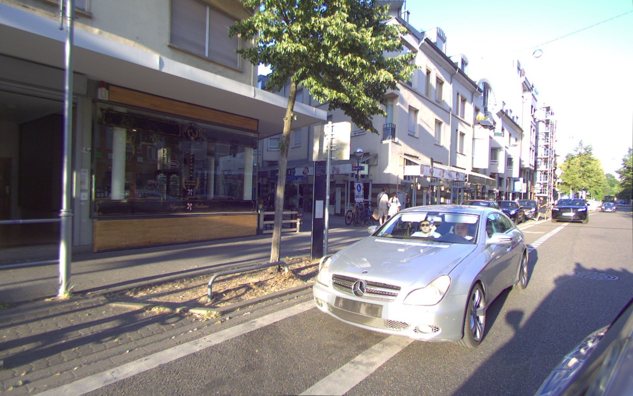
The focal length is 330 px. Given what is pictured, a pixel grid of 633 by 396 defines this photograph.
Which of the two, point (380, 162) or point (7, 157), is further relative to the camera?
point (380, 162)

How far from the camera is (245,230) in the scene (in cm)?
1022

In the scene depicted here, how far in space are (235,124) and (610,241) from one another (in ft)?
43.1

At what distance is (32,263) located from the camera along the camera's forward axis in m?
6.09

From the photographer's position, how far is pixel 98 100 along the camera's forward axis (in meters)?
7.20

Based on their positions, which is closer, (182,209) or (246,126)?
(182,209)

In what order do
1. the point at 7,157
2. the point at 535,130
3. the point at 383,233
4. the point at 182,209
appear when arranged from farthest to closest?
the point at 535,130
the point at 7,157
the point at 182,209
the point at 383,233

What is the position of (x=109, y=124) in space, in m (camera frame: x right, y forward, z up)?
(-4.56, 7.35, 1.51)

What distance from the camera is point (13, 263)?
235 inches

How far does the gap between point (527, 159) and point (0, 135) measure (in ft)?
172

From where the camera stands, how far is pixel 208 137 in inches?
359

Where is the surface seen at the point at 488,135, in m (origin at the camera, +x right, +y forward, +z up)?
(15.24, 28.25, 4.84)

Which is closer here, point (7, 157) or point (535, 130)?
point (7, 157)

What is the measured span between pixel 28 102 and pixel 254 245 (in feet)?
20.4

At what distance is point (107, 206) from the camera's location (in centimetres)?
738

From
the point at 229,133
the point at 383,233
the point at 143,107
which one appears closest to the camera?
the point at 383,233

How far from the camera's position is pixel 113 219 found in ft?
24.4

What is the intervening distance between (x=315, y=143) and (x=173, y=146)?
13.3 metres

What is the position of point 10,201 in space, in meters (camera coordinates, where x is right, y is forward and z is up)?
(-9.71, 10.52, -0.22)

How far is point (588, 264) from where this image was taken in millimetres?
7228

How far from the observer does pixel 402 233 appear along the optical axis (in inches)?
219

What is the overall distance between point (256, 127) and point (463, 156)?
19.5m

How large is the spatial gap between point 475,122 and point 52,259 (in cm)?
2961
